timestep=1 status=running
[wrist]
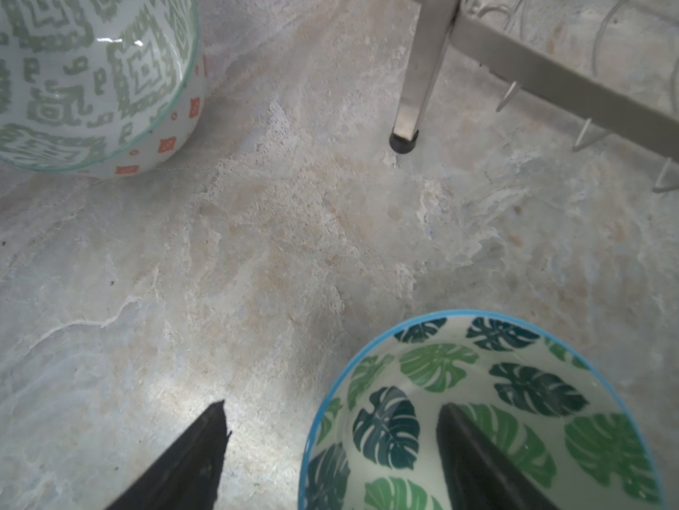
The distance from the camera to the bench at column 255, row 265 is 16.8 centimetres.
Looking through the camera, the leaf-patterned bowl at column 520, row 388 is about 13.4 centimetres away.
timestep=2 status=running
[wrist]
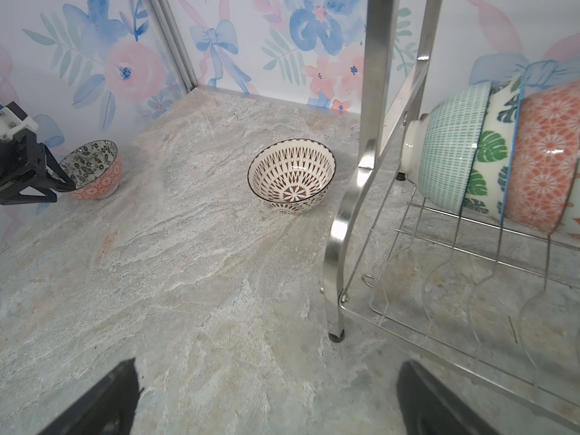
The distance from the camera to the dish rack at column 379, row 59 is 14.9 centimetres.
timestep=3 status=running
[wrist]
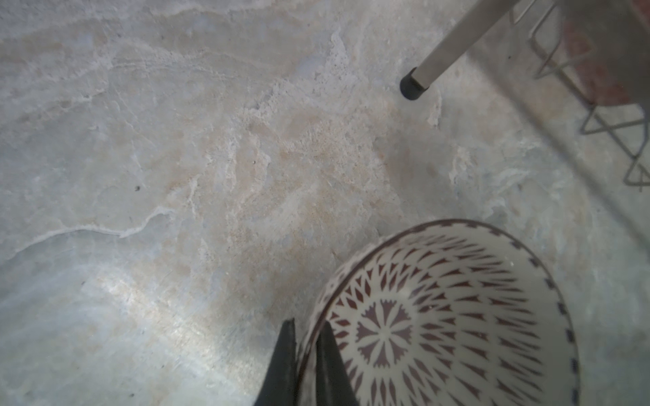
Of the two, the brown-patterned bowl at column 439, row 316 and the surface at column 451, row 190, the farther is the surface at column 451, row 190.
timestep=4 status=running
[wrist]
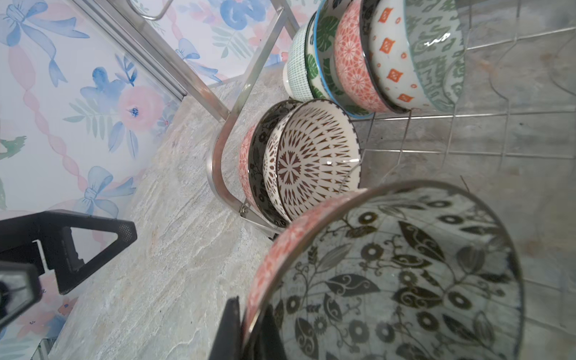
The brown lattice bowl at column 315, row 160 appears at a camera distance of 27.5 centimetres.
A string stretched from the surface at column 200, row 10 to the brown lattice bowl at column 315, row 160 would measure 45.1 centimetres.
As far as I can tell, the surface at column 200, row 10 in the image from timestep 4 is 49.7 centimetres from the camera.
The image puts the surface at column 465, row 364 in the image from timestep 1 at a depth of 14.4 centimetres.
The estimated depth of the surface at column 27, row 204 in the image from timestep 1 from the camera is 17.9 centimetres.
